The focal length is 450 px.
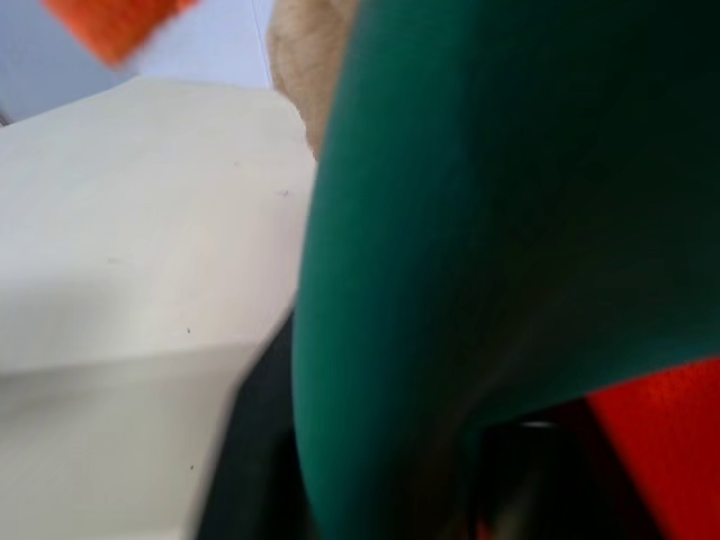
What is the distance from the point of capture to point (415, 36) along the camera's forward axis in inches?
2.42

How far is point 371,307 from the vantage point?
0.052 m

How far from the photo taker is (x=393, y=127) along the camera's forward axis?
0.061 metres

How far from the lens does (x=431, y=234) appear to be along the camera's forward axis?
0.055m

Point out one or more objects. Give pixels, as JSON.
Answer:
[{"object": "teal strap", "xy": [451, 226]}]

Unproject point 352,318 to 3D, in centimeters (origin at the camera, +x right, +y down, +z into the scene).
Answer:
(0.0, 0.6, 5.3)

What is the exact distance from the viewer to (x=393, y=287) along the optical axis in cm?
5.2

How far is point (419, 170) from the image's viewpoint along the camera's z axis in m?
0.058

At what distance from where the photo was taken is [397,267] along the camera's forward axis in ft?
0.174

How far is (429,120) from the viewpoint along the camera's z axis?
0.196ft

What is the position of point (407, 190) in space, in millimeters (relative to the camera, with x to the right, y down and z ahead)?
(7, -10, 56)
